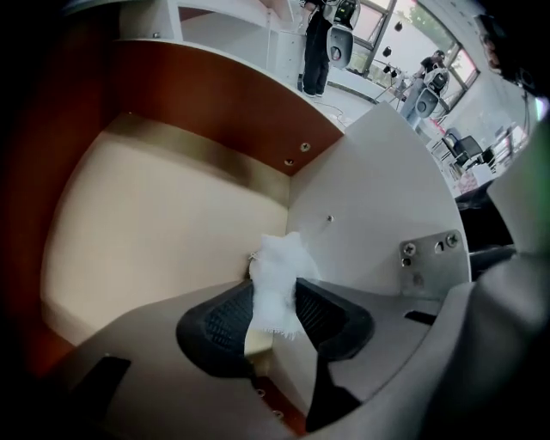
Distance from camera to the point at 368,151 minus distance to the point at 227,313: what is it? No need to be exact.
23 mm
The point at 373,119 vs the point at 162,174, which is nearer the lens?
The point at 373,119
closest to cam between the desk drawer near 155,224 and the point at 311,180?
The desk drawer near 155,224
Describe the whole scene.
A wrist camera looks down into an open drawer-like compartment with a pale bottom and reddish-brown and white sides. Two dark gripper fingers hold a soft white wad near its corner. Behind it is a bright room with windows, people and equipment.
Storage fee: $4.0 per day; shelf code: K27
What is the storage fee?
$4.0 per day
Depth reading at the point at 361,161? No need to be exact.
91 mm
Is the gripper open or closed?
Partly closed on something
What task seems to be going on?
The gripper seems to be picking up or putting down an item at a drawer.
